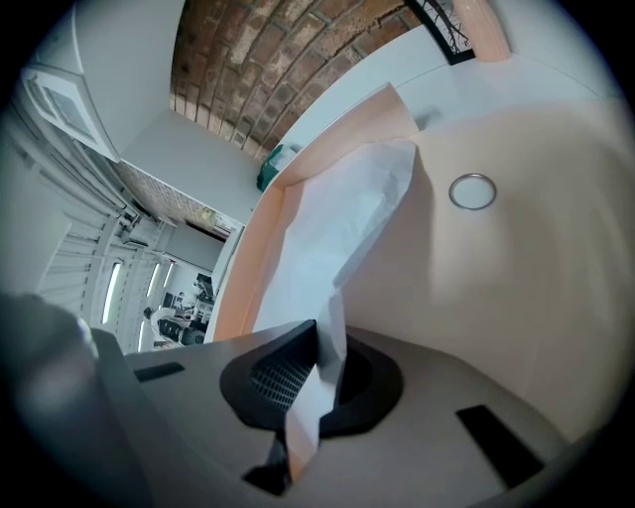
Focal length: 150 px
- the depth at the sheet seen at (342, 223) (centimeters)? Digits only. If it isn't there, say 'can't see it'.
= 13.4
